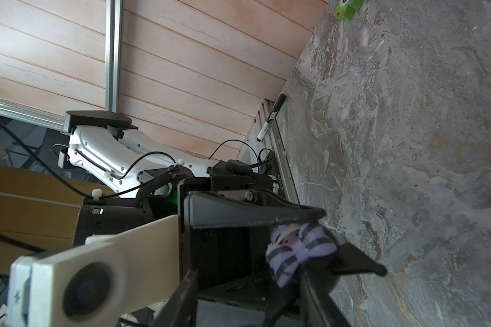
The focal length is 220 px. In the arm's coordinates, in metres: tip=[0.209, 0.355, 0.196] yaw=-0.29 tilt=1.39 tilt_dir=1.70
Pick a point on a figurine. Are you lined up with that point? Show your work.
Figurine: at (299, 254)
Where the gripper would land if lowered vertically: (484, 307)
Error right in the picture ≈ 0.016 m (as if seen from straight overhead; perspective puts the point's pixel left of the landing spot)
Error up in the picture ≈ 0.009 m
Picture right, in the arm's axes = (cos(yaw), sin(yaw)) = (cos(-0.29), sin(-0.29)) = (0.958, -0.286)
Picture up, in the arm's axes = (-sin(yaw), cos(yaw)) = (0.286, 0.958)
Move = error right * picture right + error up * picture up = 0.016 * (0.958, -0.286) + 0.009 * (0.286, 0.958) = (0.018, 0.004) m
Target = tip + move = (0.209, 0.355) + (0.018, 0.004) = (0.227, 0.359) m
Length of the move = sqrt(0.018^2 + 0.004^2) = 0.018 m
Lined up (within 0.02 m)? 0.018 < 0.02, so yes
